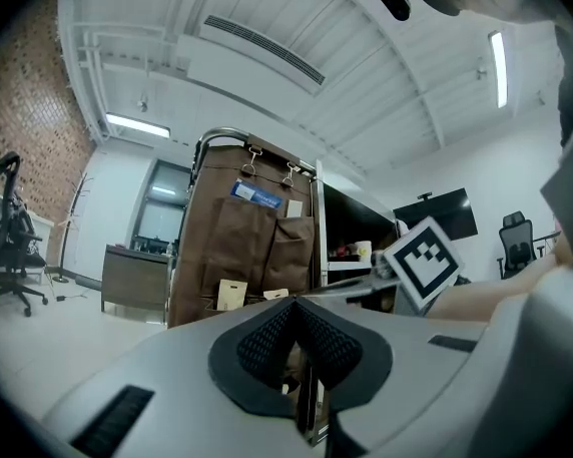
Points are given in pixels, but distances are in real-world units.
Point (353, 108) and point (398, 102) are 0.62m apart.
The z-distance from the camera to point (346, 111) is 1.62m.
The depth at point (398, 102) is 1.28m.
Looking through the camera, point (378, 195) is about 2.93m away.
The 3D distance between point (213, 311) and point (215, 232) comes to 0.16m.
